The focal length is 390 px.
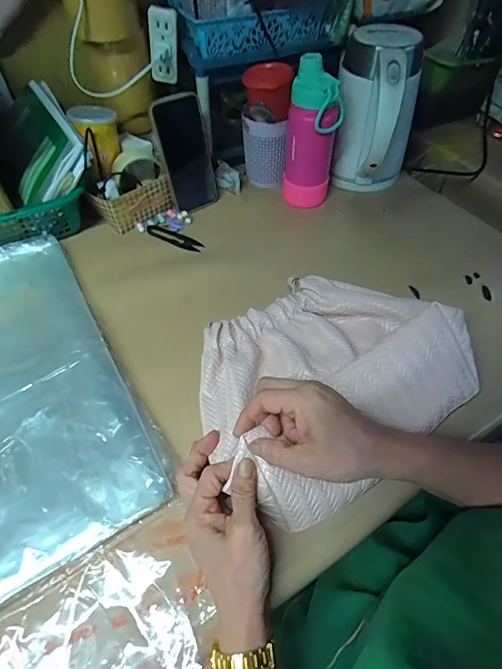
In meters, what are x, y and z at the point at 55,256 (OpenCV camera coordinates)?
(-0.285, -0.114, 0.561)

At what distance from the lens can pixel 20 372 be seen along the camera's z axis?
44.2 cm

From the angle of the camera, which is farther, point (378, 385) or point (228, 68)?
point (228, 68)

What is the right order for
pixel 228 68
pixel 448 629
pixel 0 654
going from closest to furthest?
pixel 448 629
pixel 0 654
pixel 228 68

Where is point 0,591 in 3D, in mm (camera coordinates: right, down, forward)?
(-204, 210, 313)

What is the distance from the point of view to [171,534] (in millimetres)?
356

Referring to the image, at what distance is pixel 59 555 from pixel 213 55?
0.681 metres

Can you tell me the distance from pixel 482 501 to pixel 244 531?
19.0 centimetres

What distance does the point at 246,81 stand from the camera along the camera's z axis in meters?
0.582

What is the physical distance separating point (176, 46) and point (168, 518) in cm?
66.4

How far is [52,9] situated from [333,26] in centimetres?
43.8

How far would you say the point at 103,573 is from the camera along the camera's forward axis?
334mm

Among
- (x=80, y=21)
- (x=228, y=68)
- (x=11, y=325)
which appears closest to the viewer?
(x=11, y=325)

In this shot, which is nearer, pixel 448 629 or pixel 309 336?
pixel 448 629

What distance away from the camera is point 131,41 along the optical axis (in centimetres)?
57.9

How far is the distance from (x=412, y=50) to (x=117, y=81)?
45.0cm

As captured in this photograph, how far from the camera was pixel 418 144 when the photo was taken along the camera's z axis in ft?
2.834

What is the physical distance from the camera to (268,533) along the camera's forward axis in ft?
1.198

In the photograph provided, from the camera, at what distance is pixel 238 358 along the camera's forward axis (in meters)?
0.421

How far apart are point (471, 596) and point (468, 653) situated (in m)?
0.038

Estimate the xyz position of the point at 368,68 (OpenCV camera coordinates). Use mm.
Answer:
(176, -398, 575)

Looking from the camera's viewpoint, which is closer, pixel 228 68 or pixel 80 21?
pixel 80 21

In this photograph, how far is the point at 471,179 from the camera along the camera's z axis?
2.546 ft
